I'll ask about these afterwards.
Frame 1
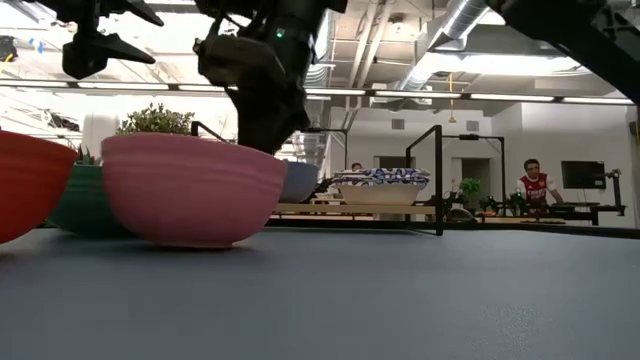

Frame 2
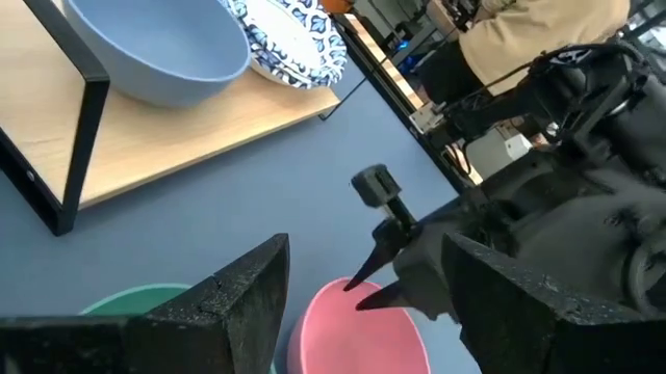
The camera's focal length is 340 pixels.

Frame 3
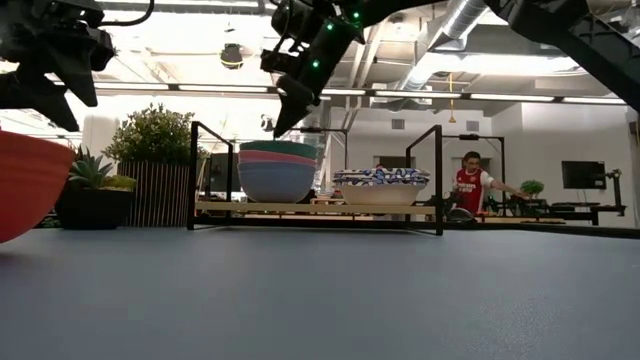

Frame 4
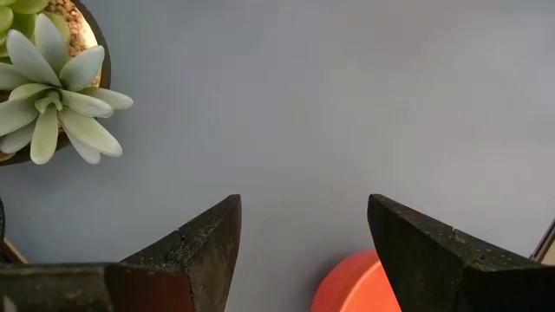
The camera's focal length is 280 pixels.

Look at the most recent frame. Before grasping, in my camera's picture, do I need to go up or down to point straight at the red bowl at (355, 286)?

To point right at the red bowl at (355, 286), the image-frame shift for the gripper is down.

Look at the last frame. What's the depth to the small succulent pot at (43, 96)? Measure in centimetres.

Seen from the camera, the small succulent pot at (43, 96) lies at a depth of 12.0 cm.

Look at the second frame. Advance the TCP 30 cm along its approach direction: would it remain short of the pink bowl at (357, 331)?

No

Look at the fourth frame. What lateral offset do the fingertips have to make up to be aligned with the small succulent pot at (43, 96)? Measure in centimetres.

I need to move sideways to line up with the small succulent pot at (43, 96), and the move is 11.2 cm to the left.

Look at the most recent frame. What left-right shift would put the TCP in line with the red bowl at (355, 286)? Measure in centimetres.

Centering the tool tip on the red bowl at (355, 286) calls for a sideways translation of 4.7 cm to the right.

